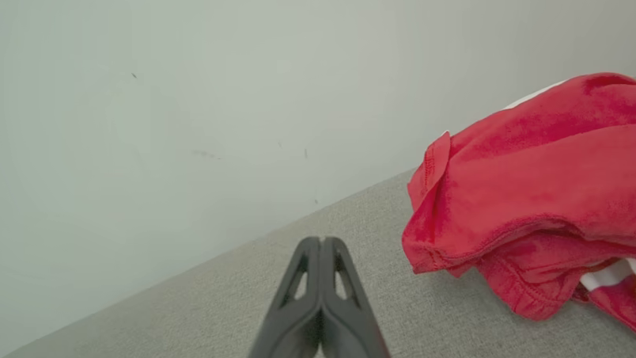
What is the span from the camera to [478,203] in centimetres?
20.0

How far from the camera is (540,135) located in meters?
0.23

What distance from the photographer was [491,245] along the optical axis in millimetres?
173

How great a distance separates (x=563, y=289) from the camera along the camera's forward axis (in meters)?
0.18

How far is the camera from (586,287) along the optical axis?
176 mm
